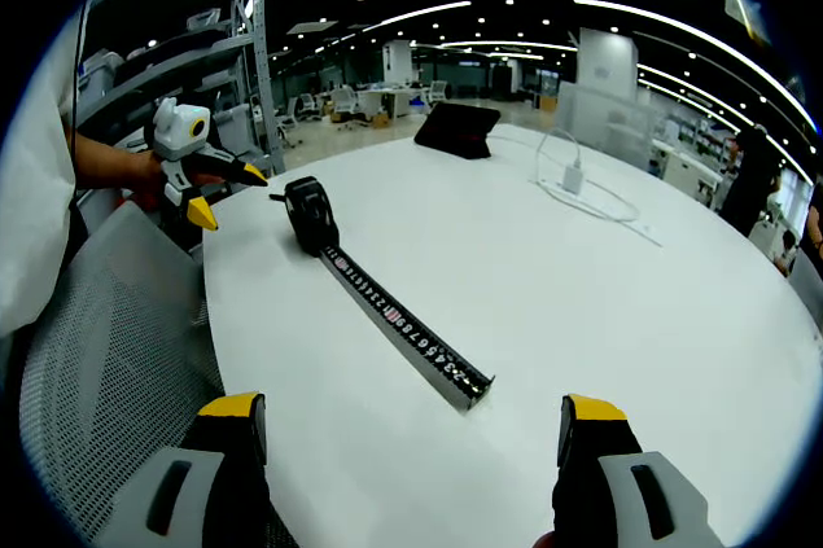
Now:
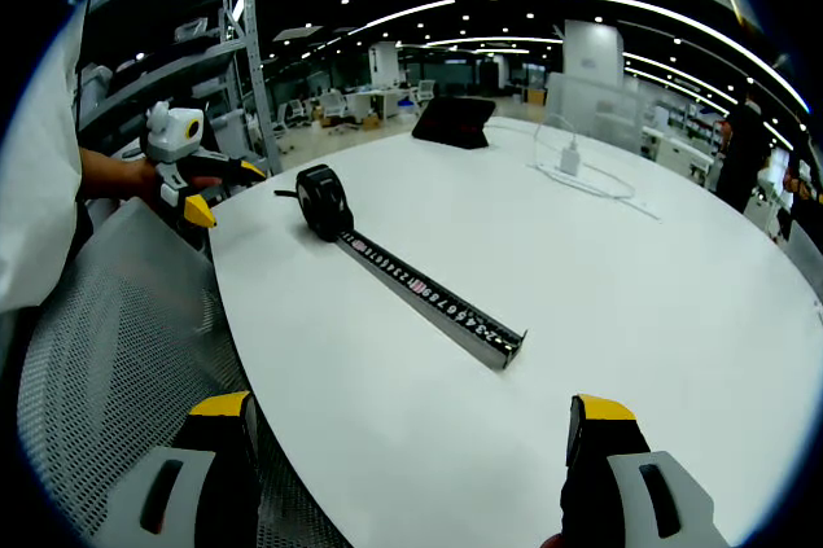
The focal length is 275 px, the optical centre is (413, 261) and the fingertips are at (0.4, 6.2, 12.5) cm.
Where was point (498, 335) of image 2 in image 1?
[466, 375]
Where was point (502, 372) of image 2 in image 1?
[466, 413]
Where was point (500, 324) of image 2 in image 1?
[470, 364]
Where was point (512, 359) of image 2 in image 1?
[477, 402]
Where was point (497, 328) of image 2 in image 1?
[466, 368]
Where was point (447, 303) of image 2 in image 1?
[419, 336]
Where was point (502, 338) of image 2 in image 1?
[469, 379]
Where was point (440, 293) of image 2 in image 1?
[413, 324]
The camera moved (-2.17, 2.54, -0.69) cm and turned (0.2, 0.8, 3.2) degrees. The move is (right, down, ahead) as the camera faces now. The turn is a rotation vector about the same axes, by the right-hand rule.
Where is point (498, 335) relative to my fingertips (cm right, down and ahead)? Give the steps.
In image 1: (466, 375)
Lens distortion: too large to triangulate
Depth ≈ 18.8 cm
Right of the camera ≈ 6.2 cm
Down from the camera ≈ 5.3 cm
Offset = (right, down, depth) - fingertips = (6.2, 5.3, 18.8) - (0.4, 6.2, 12.5) = (5.8, -0.9, 6.3) cm
Between the fingers? no
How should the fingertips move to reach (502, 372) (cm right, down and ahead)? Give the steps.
In image 1: (466, 413)
Lens distortion: too large to triangulate
Depth ≈ 17.6 cm
Right of the camera ≈ 6.3 cm
Down from the camera ≈ 7.8 cm
Offset = (right, down, depth) - fingertips = (6.3, 7.8, 17.6) - (0.4, 6.2, 12.5) = (5.9, 1.6, 5.1) cm
Between the fingers? no
